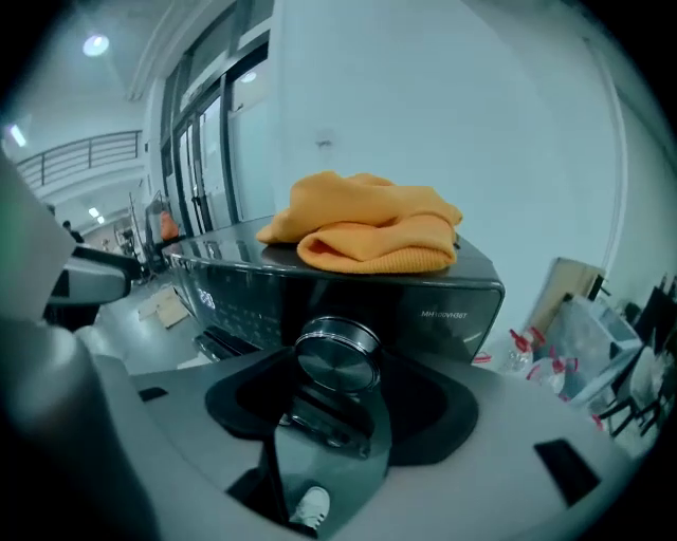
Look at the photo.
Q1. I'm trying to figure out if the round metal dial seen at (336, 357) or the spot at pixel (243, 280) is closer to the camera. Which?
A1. Closer: the round metal dial seen at (336, 357)

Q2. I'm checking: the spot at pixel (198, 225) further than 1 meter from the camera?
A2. Yes.

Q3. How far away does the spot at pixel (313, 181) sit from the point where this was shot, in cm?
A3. 11 centimeters, roughly.

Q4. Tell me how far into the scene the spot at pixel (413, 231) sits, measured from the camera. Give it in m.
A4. 0.08 meters.

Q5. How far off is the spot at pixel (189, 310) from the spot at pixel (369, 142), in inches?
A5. Somewhere around 37 inches.

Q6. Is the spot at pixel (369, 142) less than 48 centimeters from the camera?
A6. No.

